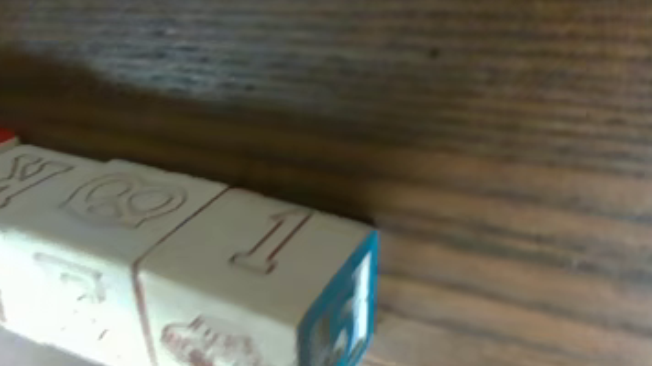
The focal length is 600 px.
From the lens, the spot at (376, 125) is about 9.9cm away.
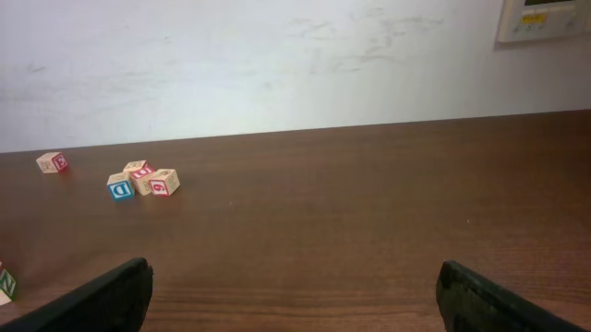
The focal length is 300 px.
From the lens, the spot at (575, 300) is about 25.2cm away.
